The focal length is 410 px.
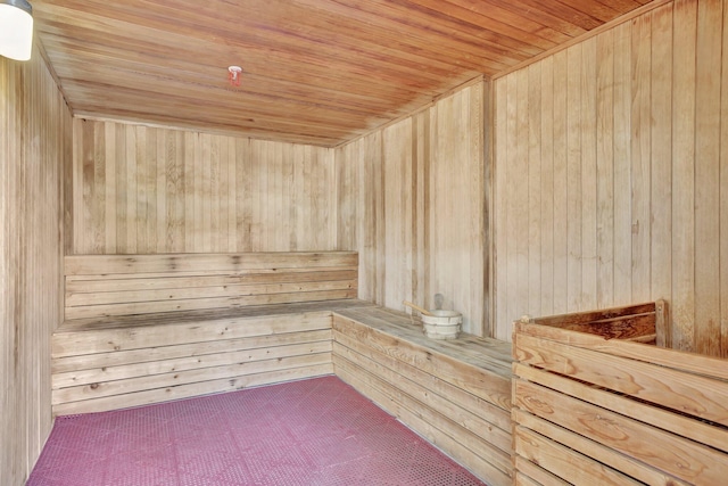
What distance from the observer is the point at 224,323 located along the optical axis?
10.7 feet

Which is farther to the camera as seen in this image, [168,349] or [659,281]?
[168,349]

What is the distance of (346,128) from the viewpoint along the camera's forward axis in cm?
388

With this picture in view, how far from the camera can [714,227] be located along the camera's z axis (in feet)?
5.37

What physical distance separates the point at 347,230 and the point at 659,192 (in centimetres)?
307

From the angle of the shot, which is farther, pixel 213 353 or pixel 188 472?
pixel 213 353

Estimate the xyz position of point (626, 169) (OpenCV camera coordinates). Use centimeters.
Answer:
(124, -35, 194)

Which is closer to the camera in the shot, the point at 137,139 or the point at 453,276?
the point at 453,276

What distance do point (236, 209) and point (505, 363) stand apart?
3.09 metres

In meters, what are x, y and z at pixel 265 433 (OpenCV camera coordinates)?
(-0.61, 1.18, 2.55)

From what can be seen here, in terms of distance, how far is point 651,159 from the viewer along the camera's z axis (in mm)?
1844

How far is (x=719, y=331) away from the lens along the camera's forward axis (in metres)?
1.63

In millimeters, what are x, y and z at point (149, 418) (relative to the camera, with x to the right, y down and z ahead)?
(-1459, 1192, 2791)

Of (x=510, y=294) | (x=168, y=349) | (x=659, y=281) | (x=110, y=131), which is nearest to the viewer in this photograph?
(x=659, y=281)

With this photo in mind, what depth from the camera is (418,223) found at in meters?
3.37

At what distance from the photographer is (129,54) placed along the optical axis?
2.29 meters

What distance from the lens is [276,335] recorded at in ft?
11.3

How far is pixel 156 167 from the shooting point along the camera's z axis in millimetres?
3867

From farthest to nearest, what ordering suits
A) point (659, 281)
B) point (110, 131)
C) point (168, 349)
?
point (110, 131) > point (168, 349) > point (659, 281)

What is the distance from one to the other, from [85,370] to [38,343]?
0.62 m

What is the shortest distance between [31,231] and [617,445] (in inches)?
107

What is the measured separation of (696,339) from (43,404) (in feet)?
11.2

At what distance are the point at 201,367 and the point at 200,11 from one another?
2.47 metres
